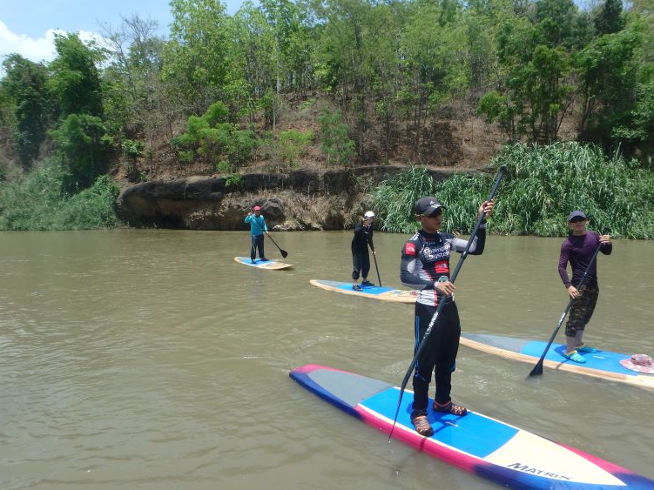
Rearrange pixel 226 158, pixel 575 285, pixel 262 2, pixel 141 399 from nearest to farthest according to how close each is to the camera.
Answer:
pixel 141 399
pixel 575 285
pixel 226 158
pixel 262 2

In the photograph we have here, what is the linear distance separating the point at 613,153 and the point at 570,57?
4.88m

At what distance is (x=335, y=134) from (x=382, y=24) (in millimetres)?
7026

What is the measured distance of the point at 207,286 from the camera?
9.08 m

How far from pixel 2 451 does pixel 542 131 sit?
1000 inches

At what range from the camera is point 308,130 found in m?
28.1

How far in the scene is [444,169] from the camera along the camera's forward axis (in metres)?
21.5

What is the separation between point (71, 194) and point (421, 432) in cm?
3205

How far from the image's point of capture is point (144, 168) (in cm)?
2949

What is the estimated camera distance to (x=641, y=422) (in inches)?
144

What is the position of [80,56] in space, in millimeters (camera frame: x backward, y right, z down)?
(-30084, -16956, -12995)

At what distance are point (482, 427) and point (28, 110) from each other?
39.8 m

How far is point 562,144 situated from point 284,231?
13440 mm

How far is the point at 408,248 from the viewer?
340cm

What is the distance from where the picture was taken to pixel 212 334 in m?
5.96

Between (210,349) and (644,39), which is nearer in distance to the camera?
(210,349)

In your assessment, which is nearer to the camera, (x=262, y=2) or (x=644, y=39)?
(x=644, y=39)

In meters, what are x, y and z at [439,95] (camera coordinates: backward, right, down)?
(-24.98, 6.32, -8.43)

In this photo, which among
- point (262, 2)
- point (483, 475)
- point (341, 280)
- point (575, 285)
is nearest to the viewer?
point (483, 475)

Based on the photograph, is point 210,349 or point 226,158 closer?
point 210,349

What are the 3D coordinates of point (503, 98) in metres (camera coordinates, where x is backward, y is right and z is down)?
(-21.72, 8.63, -7.14)

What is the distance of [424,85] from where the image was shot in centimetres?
2490

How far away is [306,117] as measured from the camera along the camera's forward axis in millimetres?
29370
